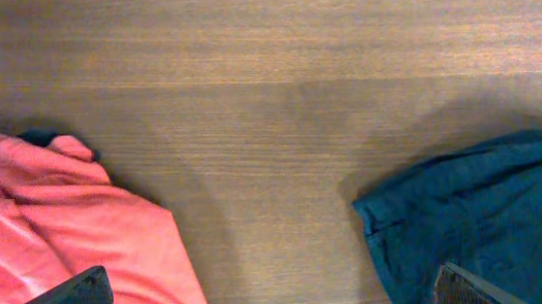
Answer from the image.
Q: Give the 3D distance separating pixel (487,159) and pixel (82,265).
A: 0.399 meters
Q: If I drew a straight line from pixel (226,238) to pixel (176,103), how long would it be?
A: 0.160 meters
Q: Find the depth of pixel (176,103).
A: 0.379 meters
Q: Looking at this photo, would you say pixel (514,221) is nearer to the camera than pixel (112,263)?
A: Nope
Q: Am I right that pixel (82,265) is closer to the camera than pixel (226,238), or not?
A: Yep
Q: How far from pixel (40,119) is pixel (112,263)?
A: 0.204 meters
Q: Tell me the distance from the viewpoint to pixel (487,159).
A: 0.347 meters
Q: Quick one: depth of pixel (40,119)?
A: 0.381 meters
